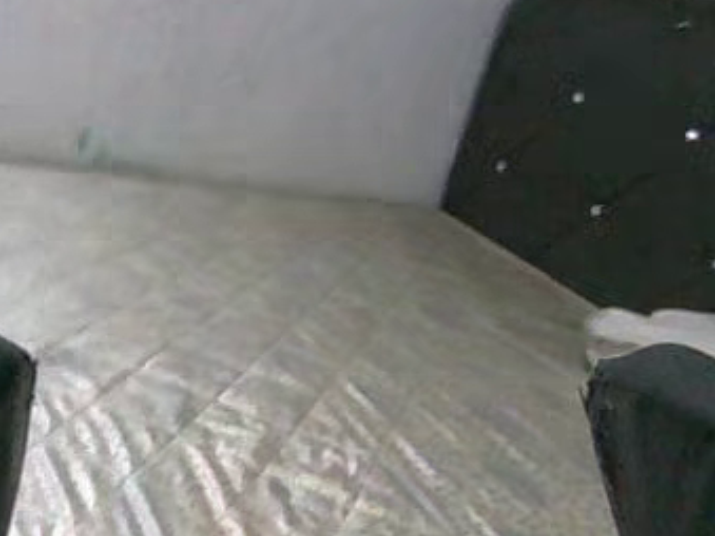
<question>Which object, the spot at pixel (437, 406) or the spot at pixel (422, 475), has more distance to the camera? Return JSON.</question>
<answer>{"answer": "spot at pixel (437, 406)"}</answer>
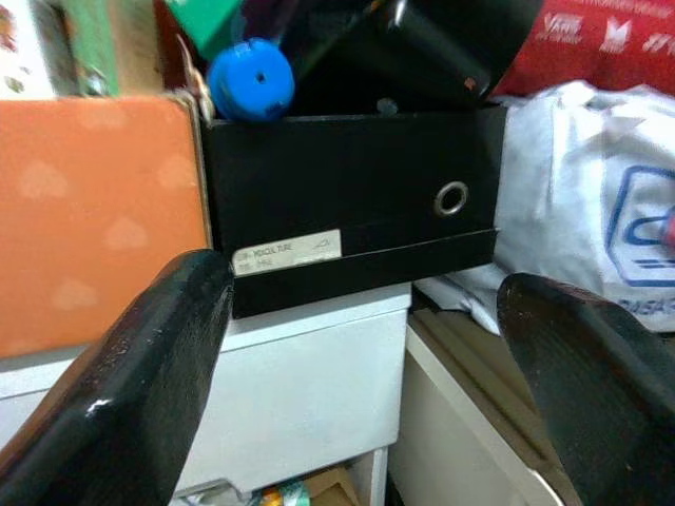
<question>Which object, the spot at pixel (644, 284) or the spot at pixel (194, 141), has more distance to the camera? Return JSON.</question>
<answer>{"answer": "spot at pixel (644, 284)"}</answer>
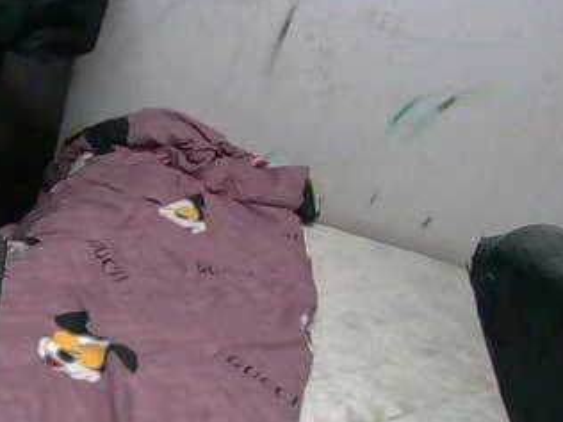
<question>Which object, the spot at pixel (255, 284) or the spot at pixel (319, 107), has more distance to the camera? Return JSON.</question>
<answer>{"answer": "spot at pixel (319, 107)"}</answer>
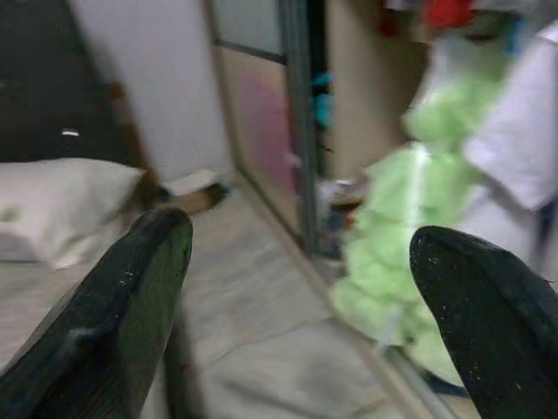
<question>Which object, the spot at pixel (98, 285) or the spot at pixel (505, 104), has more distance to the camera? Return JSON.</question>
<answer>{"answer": "spot at pixel (505, 104)"}</answer>
